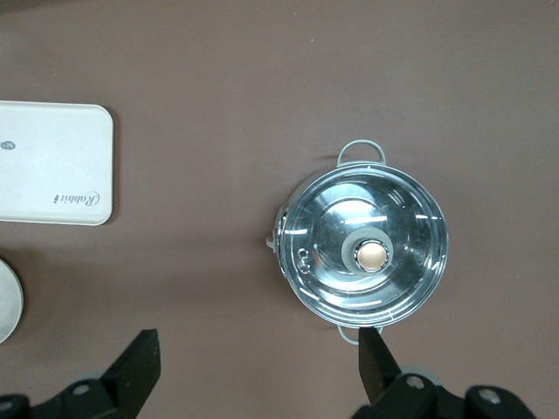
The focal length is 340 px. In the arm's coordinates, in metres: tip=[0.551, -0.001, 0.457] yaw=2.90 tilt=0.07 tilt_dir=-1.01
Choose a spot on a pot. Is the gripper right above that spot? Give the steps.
Pot: pixel (367, 253)
Where the gripper would land: (284, 235)
Error right in the picture ≈ 0.111 m
Error up in the picture ≈ -0.016 m
Picture right, in the arm's axes = (cos(yaw), sin(yaw)) = (cos(2.90), sin(2.90)) = (-0.971, 0.239)
Picture up, in the arm's axes = (-sin(yaw), cos(yaw)) = (-0.239, -0.971)
Move = error right × picture right + error up × picture up = 0.111 × (-0.971, 0.239) + (-0.016) × (-0.239, -0.971) = (-0.104, 0.042) m
Goal = tip + move = (0.551, -0.001) + (-0.104, 0.042) = (0.447, 0.041) m
Distance to move = √((-0.104)² + 0.042²) = 0.112 m
Lined up (within 0.02 m)? 0.112 ≥ 0.02, so no
